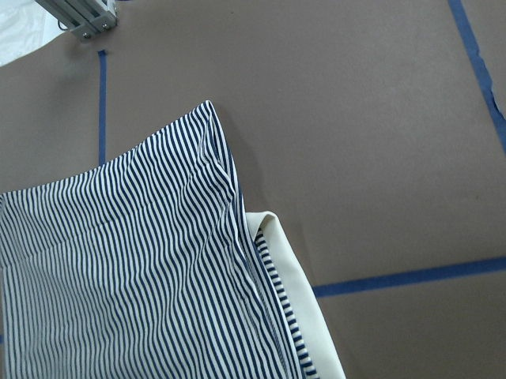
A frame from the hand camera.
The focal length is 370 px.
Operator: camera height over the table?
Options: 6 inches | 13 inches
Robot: 13 inches
